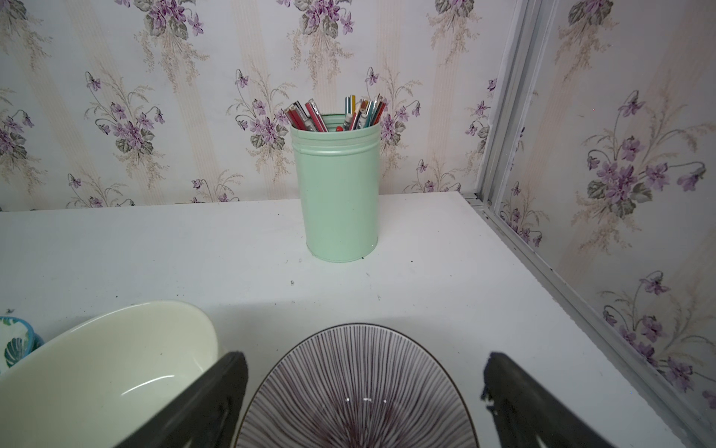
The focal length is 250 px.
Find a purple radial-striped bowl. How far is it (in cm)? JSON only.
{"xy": [359, 389], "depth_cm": 16.8}
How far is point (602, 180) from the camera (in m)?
0.317
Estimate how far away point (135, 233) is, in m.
0.389
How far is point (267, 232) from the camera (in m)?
0.391
